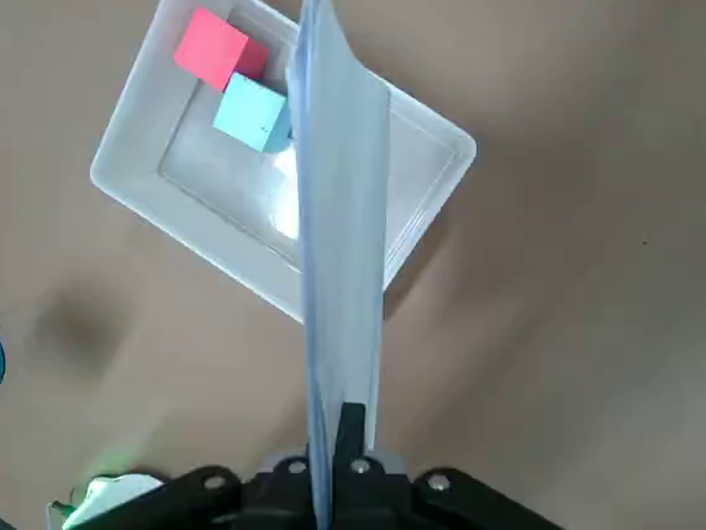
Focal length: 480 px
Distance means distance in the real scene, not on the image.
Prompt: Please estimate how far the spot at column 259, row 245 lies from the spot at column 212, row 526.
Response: 19.8 in

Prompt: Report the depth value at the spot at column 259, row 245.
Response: 23.0 in

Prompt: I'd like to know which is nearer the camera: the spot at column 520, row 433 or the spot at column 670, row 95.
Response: the spot at column 670, row 95

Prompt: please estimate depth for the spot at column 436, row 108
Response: 20.4 in

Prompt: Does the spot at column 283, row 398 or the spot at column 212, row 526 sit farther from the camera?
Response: the spot at column 283, row 398

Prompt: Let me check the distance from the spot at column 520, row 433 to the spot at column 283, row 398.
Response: 11.9 in

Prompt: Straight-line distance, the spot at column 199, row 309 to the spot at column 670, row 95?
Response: 23.2 in

